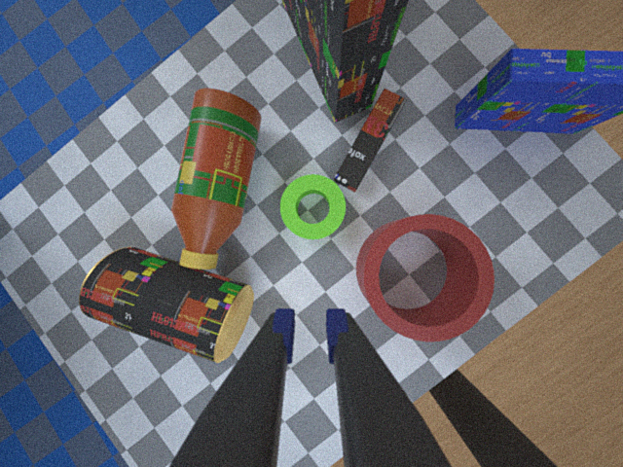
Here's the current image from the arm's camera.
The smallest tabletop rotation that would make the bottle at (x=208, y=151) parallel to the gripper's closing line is 79 degrees.
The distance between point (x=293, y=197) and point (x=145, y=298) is 14 centimeters.
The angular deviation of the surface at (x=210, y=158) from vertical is 76 degrees.
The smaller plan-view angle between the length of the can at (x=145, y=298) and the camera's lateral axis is 17 degrees.
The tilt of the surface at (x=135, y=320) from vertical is 72 degrees.
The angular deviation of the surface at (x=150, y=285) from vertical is 58 degrees.
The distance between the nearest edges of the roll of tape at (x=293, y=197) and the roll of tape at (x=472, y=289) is 3 centimeters.
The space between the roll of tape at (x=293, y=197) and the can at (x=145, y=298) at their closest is 6 centimeters.
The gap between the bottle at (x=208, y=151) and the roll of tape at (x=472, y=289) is 11 centimeters.
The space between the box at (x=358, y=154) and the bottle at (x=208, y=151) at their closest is 8 centimeters.
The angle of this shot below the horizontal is 86 degrees.
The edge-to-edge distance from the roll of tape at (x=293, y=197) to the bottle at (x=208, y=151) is 3 centimeters.
